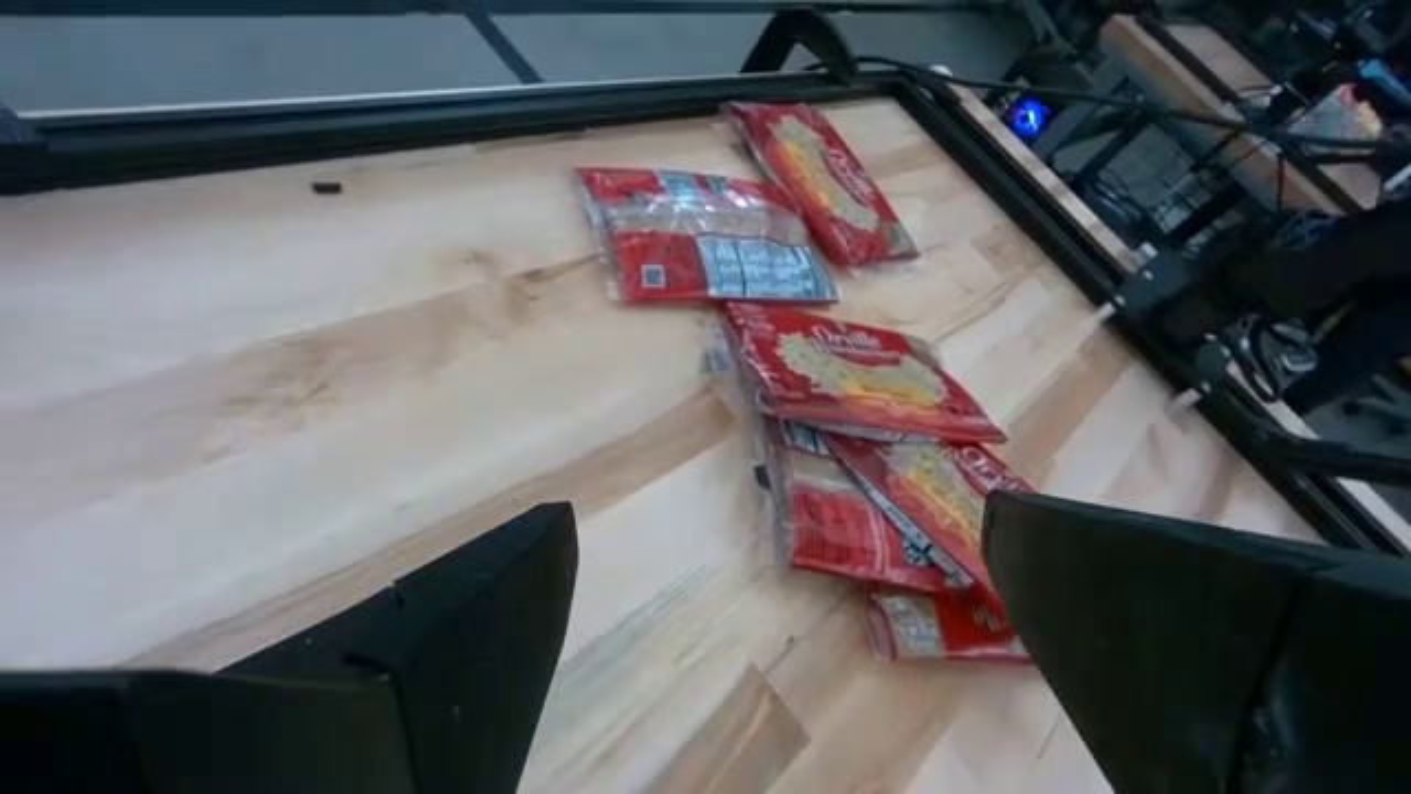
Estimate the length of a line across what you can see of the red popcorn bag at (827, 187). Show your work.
Actual size ≈ 15.5 cm
Endpoints: (766, 104), (881, 260)
Apparent size = √((881 - 766)² + (260 - 104)²) = 194 px
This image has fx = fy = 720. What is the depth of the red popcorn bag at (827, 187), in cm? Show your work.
Depth = focal length × actual size / apparent size = 720 × 15.5 / 194 = 57.5 cm
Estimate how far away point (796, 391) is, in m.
0.372
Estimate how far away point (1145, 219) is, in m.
2.769
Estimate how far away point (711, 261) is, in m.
0.423
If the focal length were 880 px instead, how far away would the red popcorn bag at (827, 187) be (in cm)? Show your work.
Depth = focal length × actual size / apparent size = 880 × 15.5 / 194 = 70.3 cm
